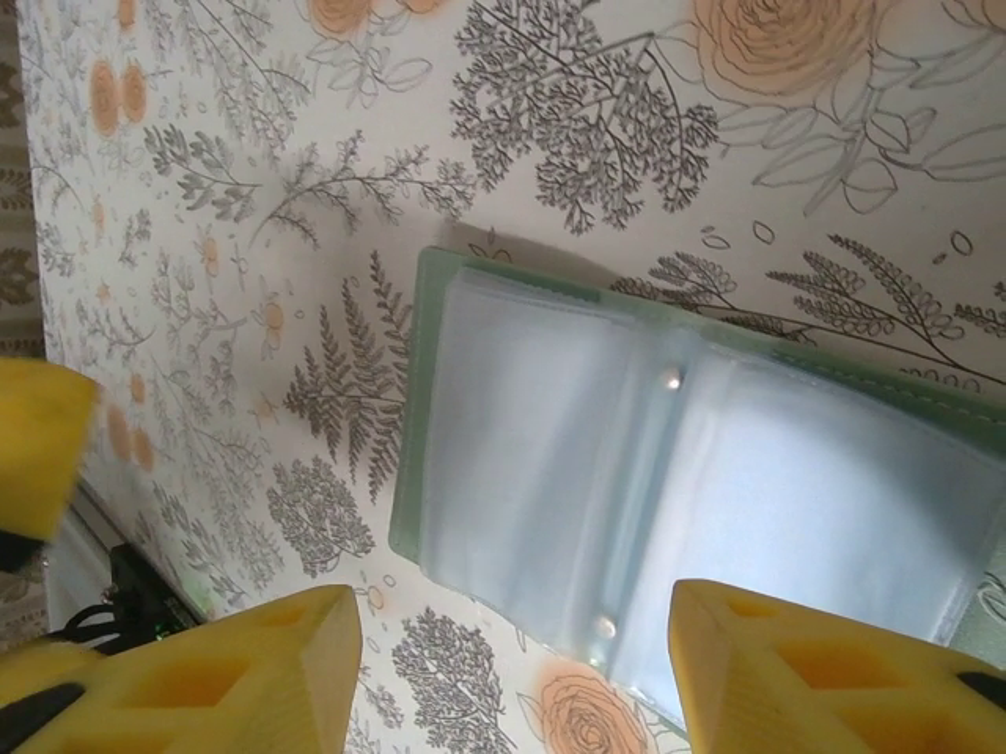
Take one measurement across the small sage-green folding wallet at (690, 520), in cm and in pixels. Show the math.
Physical span ≈ 15.8 cm
Endpoints: (404, 437), (969, 601)
Span in the image = √((969 - 404)² + (601 - 437)²) = 588 px
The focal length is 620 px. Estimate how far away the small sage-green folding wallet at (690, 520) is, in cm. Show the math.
Depth = focal length × physical span / span in the image = 620 × 15.8 / 588 = 16.7 cm
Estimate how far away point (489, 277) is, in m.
0.178
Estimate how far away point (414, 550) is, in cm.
21.9
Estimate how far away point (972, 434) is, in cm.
11.0
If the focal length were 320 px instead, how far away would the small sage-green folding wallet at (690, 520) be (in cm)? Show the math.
Depth = focal length × physical span / span in the image = 320 × 15.8 / 588 = 8.6 cm
